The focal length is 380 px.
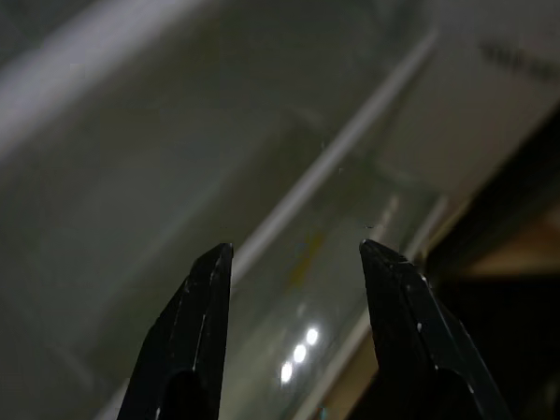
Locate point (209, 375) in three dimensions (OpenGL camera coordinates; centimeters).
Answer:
(-1.4, -3.4, -7.7)

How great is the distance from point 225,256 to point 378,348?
0.149ft

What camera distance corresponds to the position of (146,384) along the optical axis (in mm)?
66

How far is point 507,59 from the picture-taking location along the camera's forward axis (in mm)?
309

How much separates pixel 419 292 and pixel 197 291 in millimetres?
48

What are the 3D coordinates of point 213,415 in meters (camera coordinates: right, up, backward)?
(-0.014, -0.043, -0.079)

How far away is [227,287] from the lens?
4.08 inches

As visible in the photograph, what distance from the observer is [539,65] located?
0.295 metres

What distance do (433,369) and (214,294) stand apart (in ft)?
0.157

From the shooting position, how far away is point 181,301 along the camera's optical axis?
0.082m

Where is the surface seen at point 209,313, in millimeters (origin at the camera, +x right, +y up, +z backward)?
(-15, -22, -81)

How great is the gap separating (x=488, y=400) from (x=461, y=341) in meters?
0.011

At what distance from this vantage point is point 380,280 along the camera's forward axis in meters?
0.094

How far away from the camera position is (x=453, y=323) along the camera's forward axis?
74mm

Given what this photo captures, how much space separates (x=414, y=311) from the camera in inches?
2.99

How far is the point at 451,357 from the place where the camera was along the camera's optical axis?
0.221 ft
